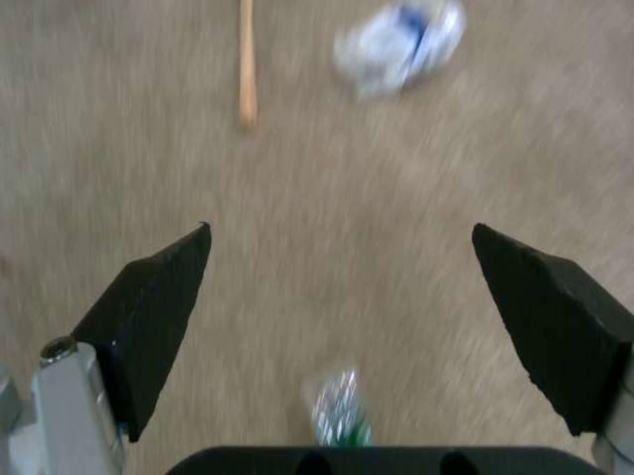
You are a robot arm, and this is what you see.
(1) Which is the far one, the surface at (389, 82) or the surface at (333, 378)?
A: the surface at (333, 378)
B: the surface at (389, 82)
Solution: B
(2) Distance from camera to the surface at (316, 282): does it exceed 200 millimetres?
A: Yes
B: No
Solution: A
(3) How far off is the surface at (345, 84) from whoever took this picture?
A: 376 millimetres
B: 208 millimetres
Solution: A
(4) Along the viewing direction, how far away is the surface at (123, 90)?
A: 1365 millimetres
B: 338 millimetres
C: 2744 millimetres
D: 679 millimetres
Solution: B
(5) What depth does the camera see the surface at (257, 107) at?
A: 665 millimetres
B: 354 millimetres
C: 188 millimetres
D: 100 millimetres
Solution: B
